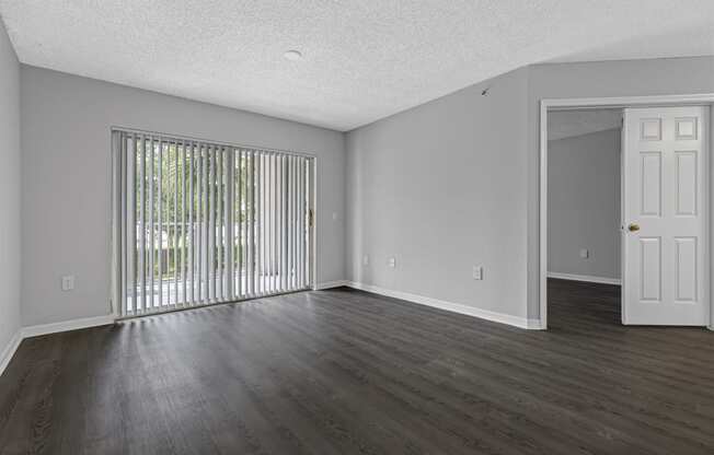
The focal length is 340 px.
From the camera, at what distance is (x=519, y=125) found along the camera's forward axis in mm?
3371

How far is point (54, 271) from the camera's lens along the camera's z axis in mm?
3275

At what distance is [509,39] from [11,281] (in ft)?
14.8

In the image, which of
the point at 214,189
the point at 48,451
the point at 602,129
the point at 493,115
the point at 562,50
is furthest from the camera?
the point at 602,129

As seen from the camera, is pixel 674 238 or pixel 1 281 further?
pixel 674 238

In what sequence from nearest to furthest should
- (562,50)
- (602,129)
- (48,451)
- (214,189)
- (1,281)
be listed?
(48,451) → (1,281) → (562,50) → (214,189) → (602,129)

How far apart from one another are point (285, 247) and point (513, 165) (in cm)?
317

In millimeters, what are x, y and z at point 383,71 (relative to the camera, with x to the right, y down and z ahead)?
(266, -1548, 3385)

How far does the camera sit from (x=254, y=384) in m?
2.18

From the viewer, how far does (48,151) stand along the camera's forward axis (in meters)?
3.25

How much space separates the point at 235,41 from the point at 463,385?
3084 millimetres

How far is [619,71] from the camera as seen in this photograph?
3.25 m

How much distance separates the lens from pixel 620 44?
293cm

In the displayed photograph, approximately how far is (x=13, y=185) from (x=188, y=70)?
5.81 feet

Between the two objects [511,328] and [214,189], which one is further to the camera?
[214,189]

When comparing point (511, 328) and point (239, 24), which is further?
point (511, 328)

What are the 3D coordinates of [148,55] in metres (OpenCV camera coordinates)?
(-1.84, -1.52, 3.01)

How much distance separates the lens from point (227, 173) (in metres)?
4.39

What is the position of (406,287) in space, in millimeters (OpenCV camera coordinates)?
(668, 800, 4574)

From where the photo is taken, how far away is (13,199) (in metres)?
2.86

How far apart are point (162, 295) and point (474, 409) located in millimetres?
3529

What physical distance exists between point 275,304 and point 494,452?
3.23 meters
